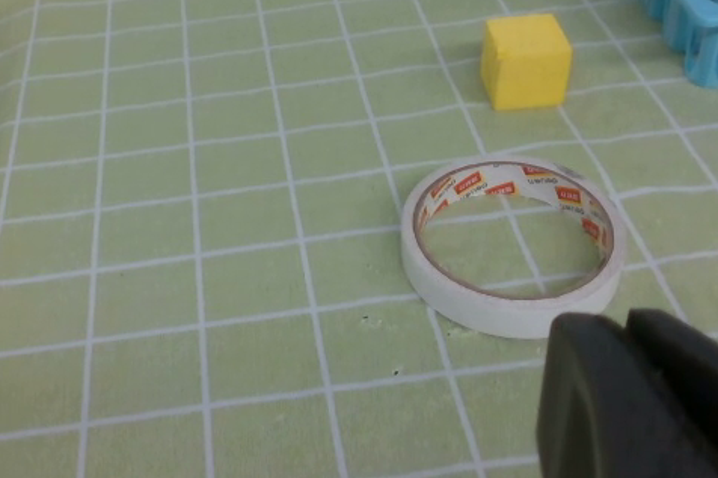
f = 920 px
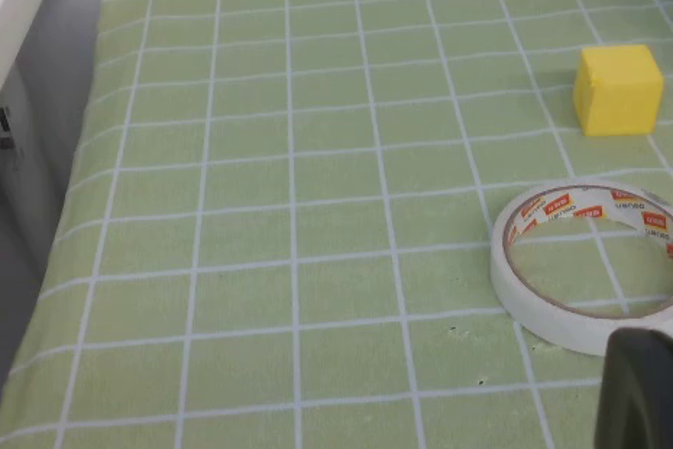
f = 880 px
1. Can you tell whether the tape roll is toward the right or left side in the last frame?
Right
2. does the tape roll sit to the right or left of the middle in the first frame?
Right
